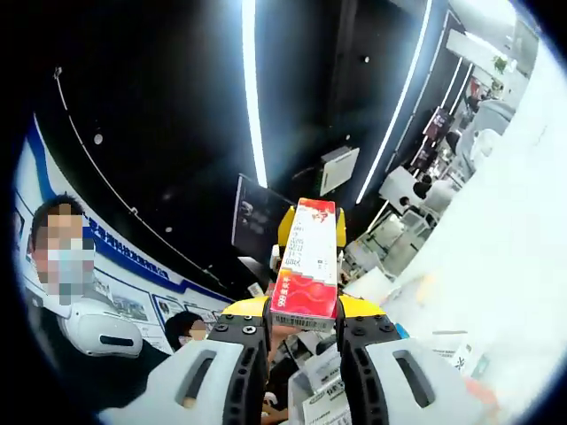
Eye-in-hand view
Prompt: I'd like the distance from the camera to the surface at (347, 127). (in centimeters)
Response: 291.1 cm

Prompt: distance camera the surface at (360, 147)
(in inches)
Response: 139.2 in

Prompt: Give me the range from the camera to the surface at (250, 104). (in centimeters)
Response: 154.4 cm

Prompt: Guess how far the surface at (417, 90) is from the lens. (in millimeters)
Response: 3111 mm

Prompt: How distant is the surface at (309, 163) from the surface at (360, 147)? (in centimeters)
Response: 126.4 cm

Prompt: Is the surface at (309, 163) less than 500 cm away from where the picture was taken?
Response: yes

